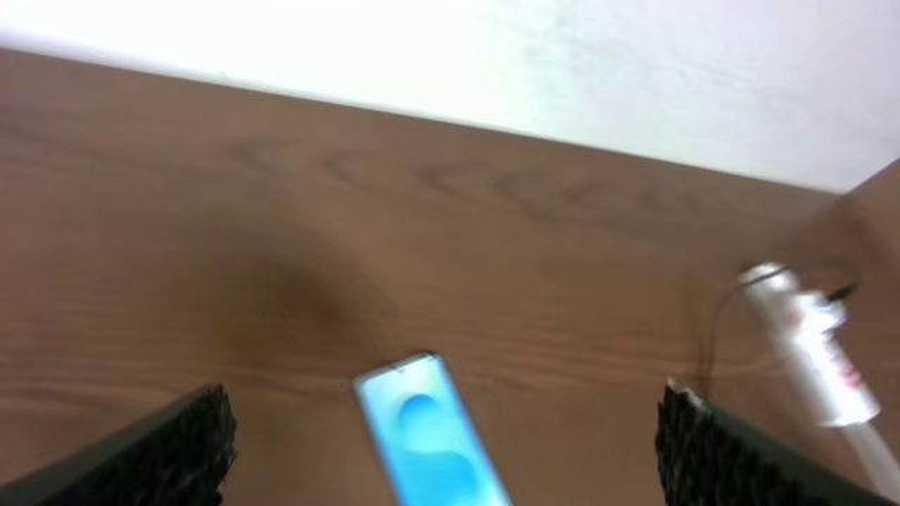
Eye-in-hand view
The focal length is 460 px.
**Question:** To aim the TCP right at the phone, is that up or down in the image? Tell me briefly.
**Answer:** Seen from the hand camera, aiming at the phone calls for a shift down.

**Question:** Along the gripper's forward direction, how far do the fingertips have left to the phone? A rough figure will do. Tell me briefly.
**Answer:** Along the gripper's pointing direction, the phone lies ahead of the fingertips by 17 cm.

